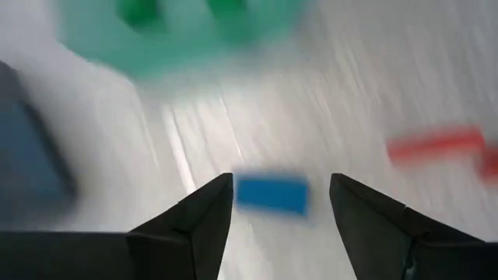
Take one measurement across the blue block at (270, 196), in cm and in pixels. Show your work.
Real span ≈ 3.0 cm
Opposite edges: (269, 210), (274, 175)
Apparent span = √((274 - 269)² + (210 - 175)²) = 35 px
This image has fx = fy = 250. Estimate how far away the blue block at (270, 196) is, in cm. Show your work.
Depth = focal length × real span / apparent span = 250 × 3.0 / 35 = 21.4 cm
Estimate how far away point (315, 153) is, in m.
0.22
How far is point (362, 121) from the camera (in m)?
0.22
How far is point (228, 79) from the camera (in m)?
0.23
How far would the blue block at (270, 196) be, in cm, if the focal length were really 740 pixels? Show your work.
Depth = focal length × real span / apparent span = 740 × 3.0 / 35 = 63.4 cm
